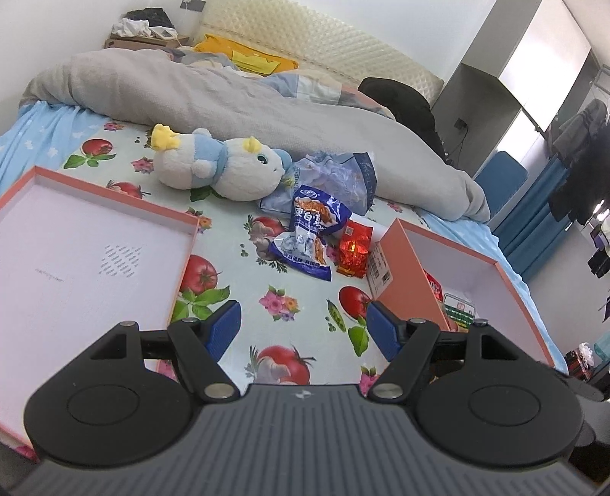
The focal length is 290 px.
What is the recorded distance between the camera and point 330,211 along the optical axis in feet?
1.682

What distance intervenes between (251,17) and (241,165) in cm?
164.8

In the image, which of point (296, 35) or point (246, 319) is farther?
point (296, 35)

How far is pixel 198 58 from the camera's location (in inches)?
38.36

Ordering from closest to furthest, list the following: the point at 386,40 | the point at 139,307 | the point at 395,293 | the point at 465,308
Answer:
the point at 139,307
the point at 395,293
the point at 465,308
the point at 386,40

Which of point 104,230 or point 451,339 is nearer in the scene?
point 451,339

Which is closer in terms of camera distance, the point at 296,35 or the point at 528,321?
the point at 528,321

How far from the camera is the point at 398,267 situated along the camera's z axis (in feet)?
1.398

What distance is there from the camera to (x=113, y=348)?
0.245 ft

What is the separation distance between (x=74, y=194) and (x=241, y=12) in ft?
5.740

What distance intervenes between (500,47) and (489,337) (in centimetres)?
222.0

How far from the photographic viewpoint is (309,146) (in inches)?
25.26

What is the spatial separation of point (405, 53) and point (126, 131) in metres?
2.002

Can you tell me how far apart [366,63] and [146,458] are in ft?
7.002

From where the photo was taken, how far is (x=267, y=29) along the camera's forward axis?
1472mm

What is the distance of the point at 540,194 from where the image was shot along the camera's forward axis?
1.884 metres

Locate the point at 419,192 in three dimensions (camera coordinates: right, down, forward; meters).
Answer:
(0.343, -0.143, 0.807)

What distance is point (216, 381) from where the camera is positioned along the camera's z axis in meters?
0.063

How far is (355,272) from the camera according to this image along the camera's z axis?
49.1cm

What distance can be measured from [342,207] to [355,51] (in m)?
1.675

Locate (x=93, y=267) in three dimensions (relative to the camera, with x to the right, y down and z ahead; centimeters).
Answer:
(-25.8, 3.3, 27.7)

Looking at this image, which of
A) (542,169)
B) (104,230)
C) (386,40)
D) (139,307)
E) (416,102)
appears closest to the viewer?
(139,307)

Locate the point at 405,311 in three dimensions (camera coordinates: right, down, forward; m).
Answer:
(0.143, 0.102, 0.382)
